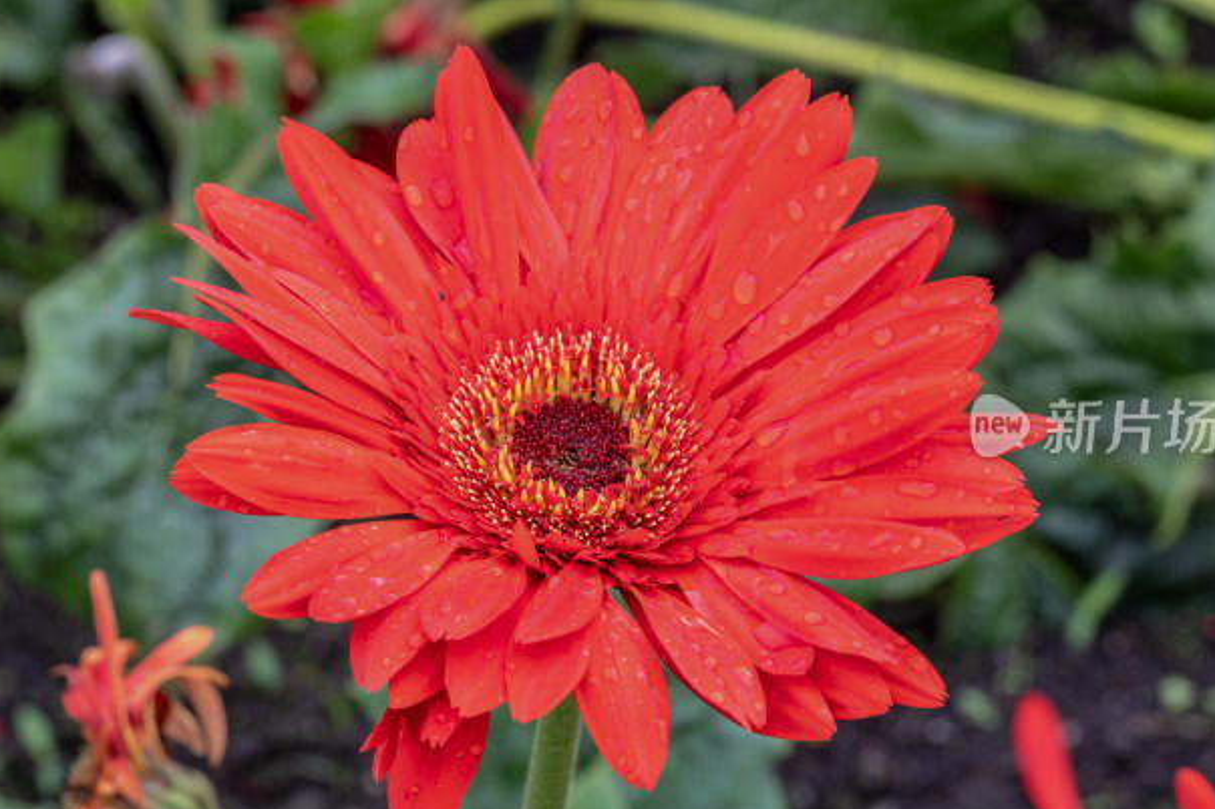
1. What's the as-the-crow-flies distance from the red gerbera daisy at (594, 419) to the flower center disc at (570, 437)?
0.004 m
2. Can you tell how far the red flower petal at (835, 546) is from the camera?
0.267 m
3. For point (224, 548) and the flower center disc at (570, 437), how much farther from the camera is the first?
0.129 m
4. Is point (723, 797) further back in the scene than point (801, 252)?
yes
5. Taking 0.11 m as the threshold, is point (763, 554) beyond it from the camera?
yes
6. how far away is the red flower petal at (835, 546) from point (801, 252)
0.039 m
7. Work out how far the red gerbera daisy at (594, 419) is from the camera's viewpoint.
0.307 m
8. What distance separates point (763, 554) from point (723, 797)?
0.165 m
